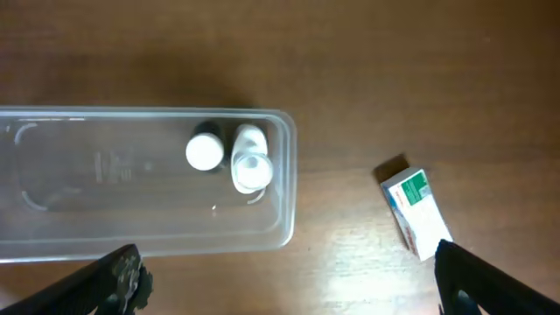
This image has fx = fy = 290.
the box near (407,191) separation from fingertips: 12.5 inches
tool tip to the white cap near (205,147) along axis: 5.7 inches
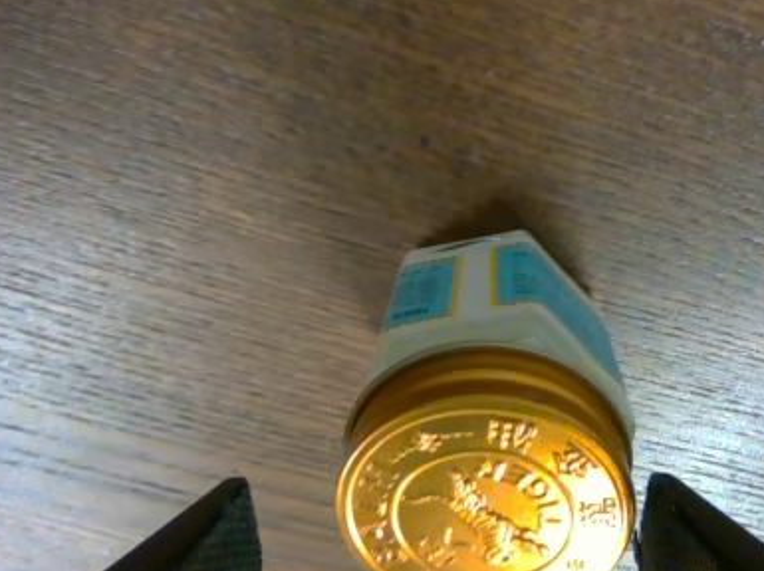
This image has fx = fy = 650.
the small gold-lidded jar near (485,486) separation from fingertips: 0.8 inches
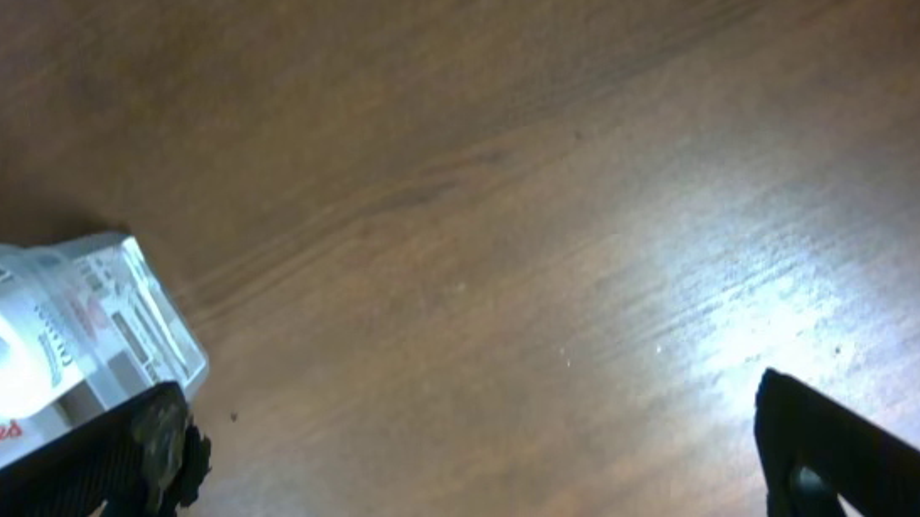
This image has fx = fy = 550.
the white bottle near (4,366) separation from fingertips: 10.0 inches
